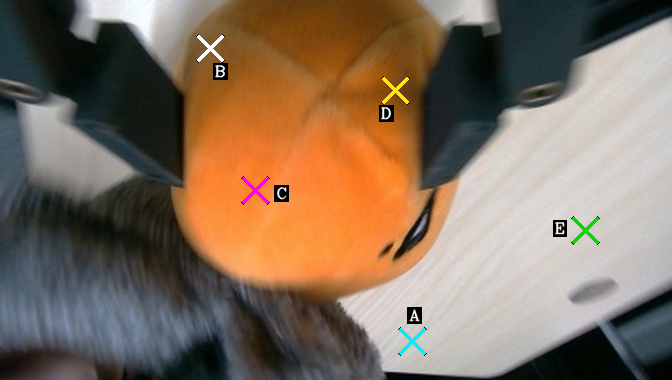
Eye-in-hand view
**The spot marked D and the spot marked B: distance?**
1.8 inches

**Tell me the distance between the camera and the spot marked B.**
3.3 inches

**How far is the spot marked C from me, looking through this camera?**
3.1 inches

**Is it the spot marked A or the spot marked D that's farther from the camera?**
the spot marked A

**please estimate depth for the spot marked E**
11.8 inches

